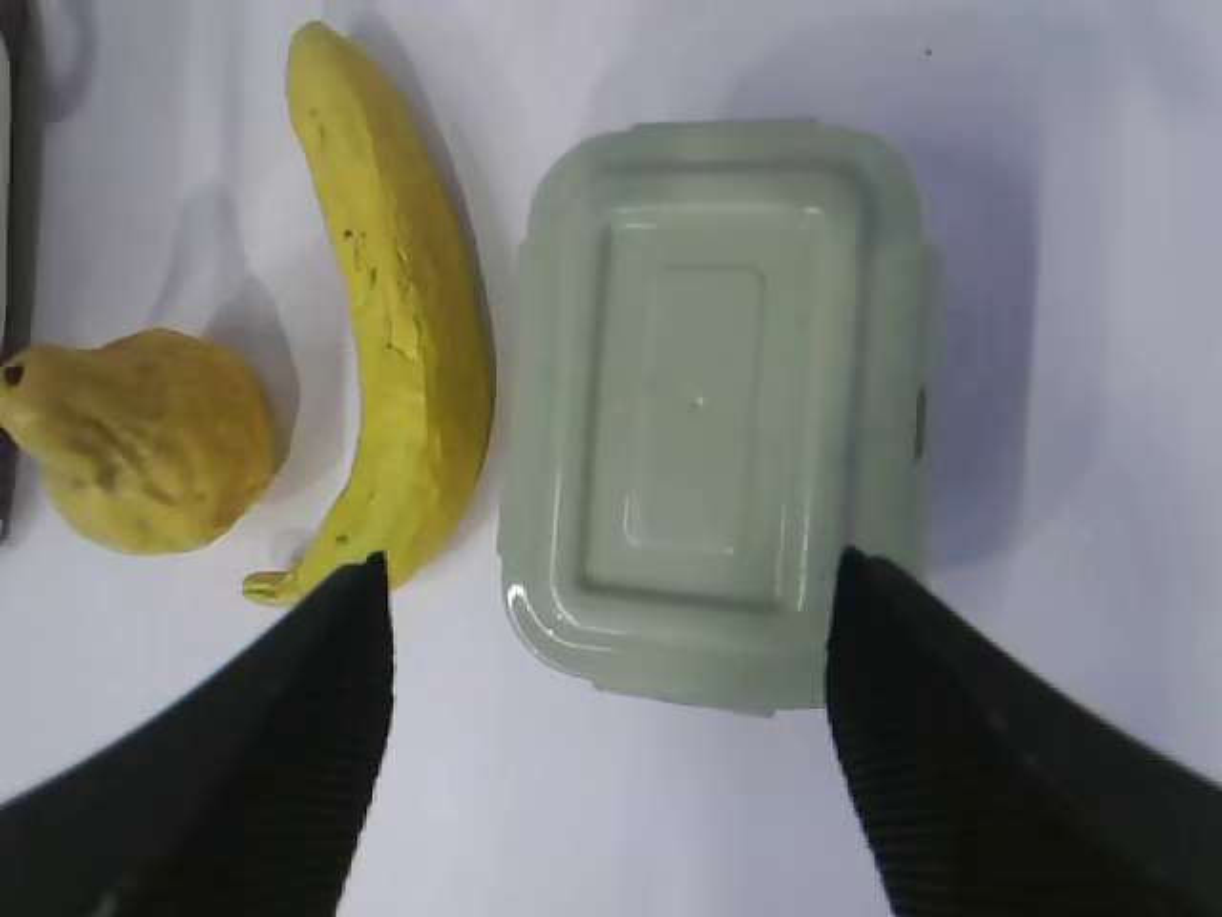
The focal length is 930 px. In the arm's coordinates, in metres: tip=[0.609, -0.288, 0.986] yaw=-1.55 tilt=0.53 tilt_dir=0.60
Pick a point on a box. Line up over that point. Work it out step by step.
Box: at (716, 400)
Spot straight below the gripper: (737, 530)
Gap right in the image ≈ -0.005 m
Gap up in the image ≈ 0.031 m
Image right, in the arm's axes = (cos(yaw), sin(yaw)) = (cos(-1.55), sin(-1.55)) = (0.021, -1.000)
Image up, in the arm's axes = (-sin(yaw), cos(yaw)) = (1.000, 0.021)
Move = gap right × image right + gap up × image up = -0.005 × (0.021, -1.000) + 0.031 × (1.000, 0.021) = (0.031, 0.006) m
Target = tip + move = (0.609, -0.288) + (0.031, 0.006) = (0.640, -0.282) m
Distance to move = √(0.031² + 0.006²) = 0.032 m
Lined up already (within 0.02 m)? 0.032 ≥ 0.02, so no
